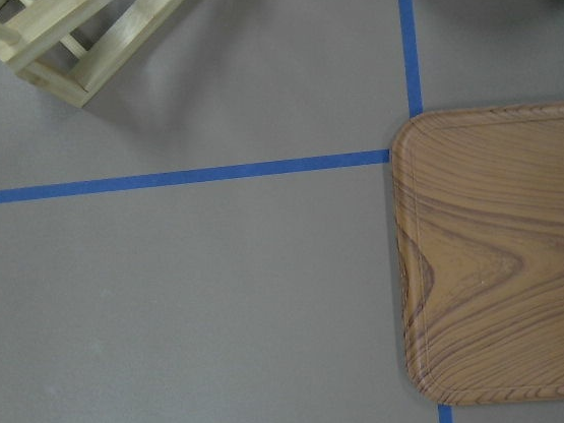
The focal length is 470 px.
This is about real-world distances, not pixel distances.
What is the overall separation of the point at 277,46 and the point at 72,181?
0.621ft

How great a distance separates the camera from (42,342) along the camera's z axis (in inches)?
14.64

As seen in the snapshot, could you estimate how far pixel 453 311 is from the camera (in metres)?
0.34

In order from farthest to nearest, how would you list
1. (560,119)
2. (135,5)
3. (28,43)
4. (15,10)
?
1. (15,10)
2. (135,5)
3. (560,119)
4. (28,43)

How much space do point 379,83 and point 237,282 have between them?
18.4 cm

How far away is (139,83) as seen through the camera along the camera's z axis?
1.210 feet

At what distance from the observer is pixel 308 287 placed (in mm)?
357

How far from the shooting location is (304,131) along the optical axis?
1.176 feet

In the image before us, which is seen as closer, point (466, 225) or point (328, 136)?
point (466, 225)

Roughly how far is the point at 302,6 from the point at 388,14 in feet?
0.21

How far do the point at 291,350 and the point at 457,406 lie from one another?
13.1 centimetres

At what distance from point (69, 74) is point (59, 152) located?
60mm

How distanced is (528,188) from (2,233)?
1.308 ft

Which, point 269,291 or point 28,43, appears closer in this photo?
point 28,43

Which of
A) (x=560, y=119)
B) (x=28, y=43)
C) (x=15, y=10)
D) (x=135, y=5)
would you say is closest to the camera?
(x=28, y=43)

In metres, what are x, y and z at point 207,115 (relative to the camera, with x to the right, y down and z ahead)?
(-0.056, -0.073, 0.364)

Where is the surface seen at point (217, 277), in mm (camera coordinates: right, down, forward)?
(-49, 50, 362)

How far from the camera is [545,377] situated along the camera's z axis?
330 millimetres

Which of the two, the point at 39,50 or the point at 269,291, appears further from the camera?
the point at 269,291

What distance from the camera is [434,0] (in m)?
0.35

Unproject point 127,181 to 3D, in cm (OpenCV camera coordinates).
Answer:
(-11.9, -2.3, 36.9)

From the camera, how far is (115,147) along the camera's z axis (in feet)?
1.21

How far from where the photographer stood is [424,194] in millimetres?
339
